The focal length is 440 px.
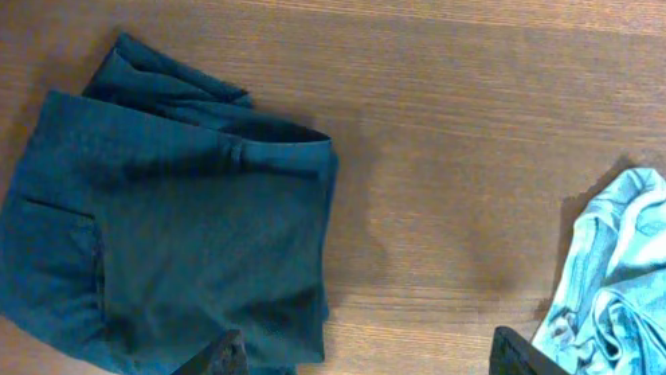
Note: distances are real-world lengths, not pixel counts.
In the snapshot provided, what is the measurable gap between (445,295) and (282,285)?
5.72 inches

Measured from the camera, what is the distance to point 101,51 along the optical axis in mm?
430

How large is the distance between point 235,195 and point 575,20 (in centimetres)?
33.2

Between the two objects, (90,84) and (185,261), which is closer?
(185,261)

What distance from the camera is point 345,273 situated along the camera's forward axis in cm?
38.8

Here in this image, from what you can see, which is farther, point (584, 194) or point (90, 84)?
point (90, 84)

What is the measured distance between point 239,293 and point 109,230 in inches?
4.18

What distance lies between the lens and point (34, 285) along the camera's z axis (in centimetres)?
36.8

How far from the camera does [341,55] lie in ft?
1.315

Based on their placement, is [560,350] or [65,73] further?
[65,73]

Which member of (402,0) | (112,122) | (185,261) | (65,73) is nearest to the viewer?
(185,261)

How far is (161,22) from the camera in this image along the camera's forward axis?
0.425m

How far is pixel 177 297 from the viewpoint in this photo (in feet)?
1.079

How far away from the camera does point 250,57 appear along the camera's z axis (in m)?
0.411

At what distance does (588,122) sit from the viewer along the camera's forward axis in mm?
369

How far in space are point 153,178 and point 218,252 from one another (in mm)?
80

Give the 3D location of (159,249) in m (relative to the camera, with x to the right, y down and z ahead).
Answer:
(-0.126, 0.045, 0.330)

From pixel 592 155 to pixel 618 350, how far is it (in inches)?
6.65

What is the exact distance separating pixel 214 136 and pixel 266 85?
0.076 metres

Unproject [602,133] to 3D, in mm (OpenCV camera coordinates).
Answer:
(239, -48, 366)

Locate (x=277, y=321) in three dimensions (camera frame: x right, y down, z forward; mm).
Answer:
(-40, 99, 323)

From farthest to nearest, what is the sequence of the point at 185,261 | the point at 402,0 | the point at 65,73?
the point at 65,73
the point at 402,0
the point at 185,261

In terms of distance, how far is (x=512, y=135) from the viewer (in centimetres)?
37.7
